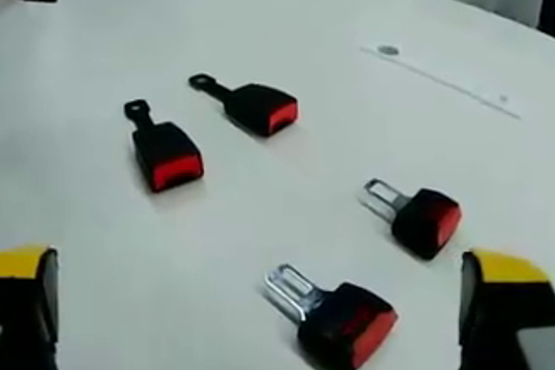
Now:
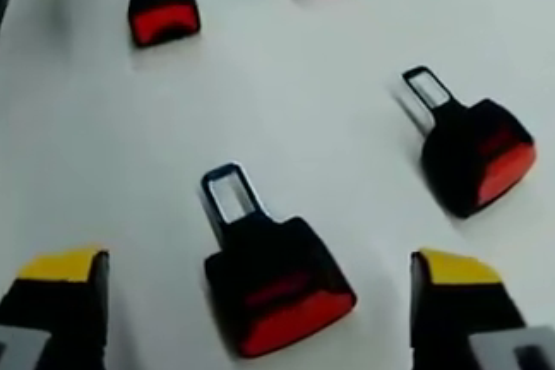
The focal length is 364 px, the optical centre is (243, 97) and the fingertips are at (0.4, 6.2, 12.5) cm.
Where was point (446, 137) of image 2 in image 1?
[404, 217]
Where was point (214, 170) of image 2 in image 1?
[274, 270]
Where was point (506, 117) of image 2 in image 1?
[437, 195]
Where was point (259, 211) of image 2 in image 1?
[315, 287]
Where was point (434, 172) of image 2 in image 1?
[403, 238]
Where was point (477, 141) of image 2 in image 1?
[426, 213]
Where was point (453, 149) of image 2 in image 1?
[411, 221]
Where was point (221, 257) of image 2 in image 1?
[312, 315]
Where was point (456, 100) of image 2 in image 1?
[403, 194]
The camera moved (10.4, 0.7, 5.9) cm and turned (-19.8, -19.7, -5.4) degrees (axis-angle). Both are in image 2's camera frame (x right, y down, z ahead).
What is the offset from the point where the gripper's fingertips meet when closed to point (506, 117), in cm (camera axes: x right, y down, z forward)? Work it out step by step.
In image 1: (437, 195)
Lens distortion: significant, but it mostly cancels in the depth
Without the rotation = (437, 195) rotated by (19.8, 19.7, 5.4) degrees = (619, 104)
Shift in x = 619 - 506 = 113 px
Pixels from centre = 619 - 243 = 376 px
Depth = (focal length × move right - pixels from centre × move ahead) / shift = (364 × 10.4 - 376 × 5.9) / 113 = (3785.6 - 2218.4) / 113 = 1567.2 / 113 = 13.9 cm
Right of the camera ≈ 12.4 cm
Down from the camera ≈ 0.9 cm
Offset = (right, down, depth) - fingertips = (12.4, 0.9, 13.9) - (0.4, 6.2, 12.5) = (12.0, -5.3, 1.4) cm
Between the fingers? no
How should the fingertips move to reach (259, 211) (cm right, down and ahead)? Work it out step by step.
In image 1: (315, 287)
Lens distortion: significant, but it mostly cancels in the depth
Without the rotation = (315, 287) rotated by (19.8, 19.7, 5.4) degrees = (430, 171)
Shift in x = 430 - 259 = 171 px
Pixels from centre = 430 - 243 = 187 px
Depth = (focal length × move right - pixels from centre × move ahead) / shift = (364 × 10.4 - 187 × 5.9) / 171 = (3785.6 - 1103.3) / 171 = 2682.3 / 171 = 15.7 cm
Right of the camera ≈ 0.7 cm
Down from the camera ≈ 5.1 cm
Offset = (right, down, depth) - fingertips = (0.7, 5.1, 15.7) - (0.4, 6.2, 12.5) = (0.3, -1.1, 3.2) cm
Between the fingers? no
